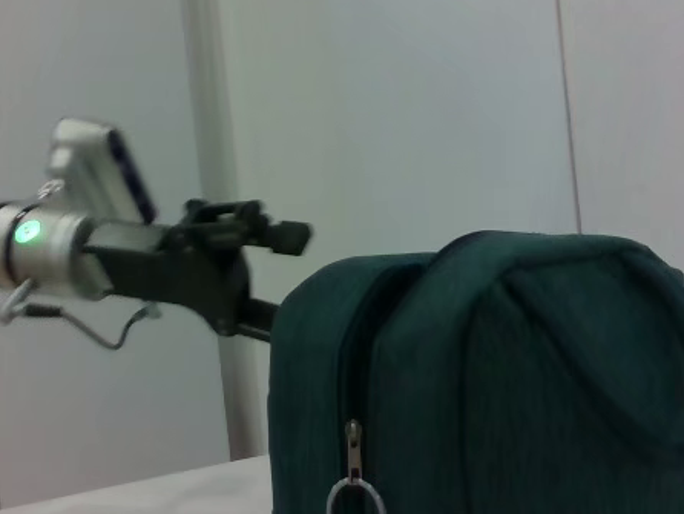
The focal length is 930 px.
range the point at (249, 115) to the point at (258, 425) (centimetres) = 48.0
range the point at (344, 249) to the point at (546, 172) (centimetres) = 36.0
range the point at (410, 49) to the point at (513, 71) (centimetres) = 15.7
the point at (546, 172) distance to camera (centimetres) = 77.6
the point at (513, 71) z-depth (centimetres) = 79.5
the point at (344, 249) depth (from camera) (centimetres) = 109.0
